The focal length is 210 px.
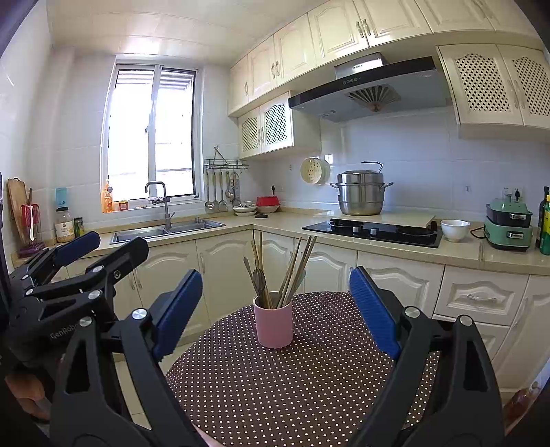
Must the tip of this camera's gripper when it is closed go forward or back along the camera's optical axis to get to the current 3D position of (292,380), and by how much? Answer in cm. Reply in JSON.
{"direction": "forward", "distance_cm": 16.3}

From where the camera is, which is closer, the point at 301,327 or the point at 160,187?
the point at 301,327

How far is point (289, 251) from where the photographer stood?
4.016 feet

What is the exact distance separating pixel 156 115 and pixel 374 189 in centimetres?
182.5

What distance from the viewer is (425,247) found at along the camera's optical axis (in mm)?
691

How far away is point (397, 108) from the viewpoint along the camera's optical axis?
1.061 m

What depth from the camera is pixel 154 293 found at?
3.383 feet

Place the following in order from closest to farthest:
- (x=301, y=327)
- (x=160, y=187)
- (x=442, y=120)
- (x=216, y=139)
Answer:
(x=301, y=327), (x=442, y=120), (x=160, y=187), (x=216, y=139)

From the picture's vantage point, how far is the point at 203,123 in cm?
173.1

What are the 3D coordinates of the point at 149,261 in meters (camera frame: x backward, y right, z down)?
(-1.020, -0.716, 0.275)

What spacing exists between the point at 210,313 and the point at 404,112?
1840 mm

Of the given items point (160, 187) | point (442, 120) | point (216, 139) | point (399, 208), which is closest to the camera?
point (442, 120)

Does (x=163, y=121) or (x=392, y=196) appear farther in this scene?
(x=163, y=121)

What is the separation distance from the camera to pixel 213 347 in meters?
0.386

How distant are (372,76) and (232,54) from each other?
1486 mm

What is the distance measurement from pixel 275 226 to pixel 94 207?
4.585 ft

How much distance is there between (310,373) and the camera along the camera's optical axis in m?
0.304

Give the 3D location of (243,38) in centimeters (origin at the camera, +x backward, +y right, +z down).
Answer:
(-133.6, -27.5, -147.5)

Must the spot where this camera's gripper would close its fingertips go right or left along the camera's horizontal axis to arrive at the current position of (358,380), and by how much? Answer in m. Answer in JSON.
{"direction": "right", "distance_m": 0.147}

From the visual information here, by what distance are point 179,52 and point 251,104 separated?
2.938ft

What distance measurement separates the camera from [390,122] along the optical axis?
115.2 centimetres

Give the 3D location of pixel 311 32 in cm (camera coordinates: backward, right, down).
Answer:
(-99.7, 23.1, -117.9)

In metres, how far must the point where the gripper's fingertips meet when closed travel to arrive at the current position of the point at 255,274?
0.336

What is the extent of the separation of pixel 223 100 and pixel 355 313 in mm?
2039

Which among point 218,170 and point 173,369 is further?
point 218,170

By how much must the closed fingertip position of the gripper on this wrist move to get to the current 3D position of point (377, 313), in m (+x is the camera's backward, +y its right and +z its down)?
(0.052, 0.043, 0.008)

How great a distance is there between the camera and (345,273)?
0.937m
